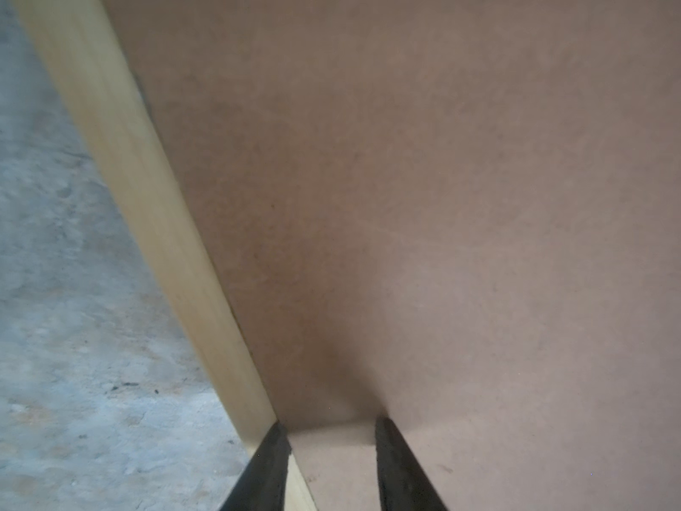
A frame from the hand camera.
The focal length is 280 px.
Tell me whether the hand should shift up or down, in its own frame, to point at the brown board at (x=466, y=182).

Up.

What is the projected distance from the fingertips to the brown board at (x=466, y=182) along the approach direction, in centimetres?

Roughly 0.7 centimetres.

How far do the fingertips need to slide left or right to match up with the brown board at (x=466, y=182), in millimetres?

Right 32 millimetres.

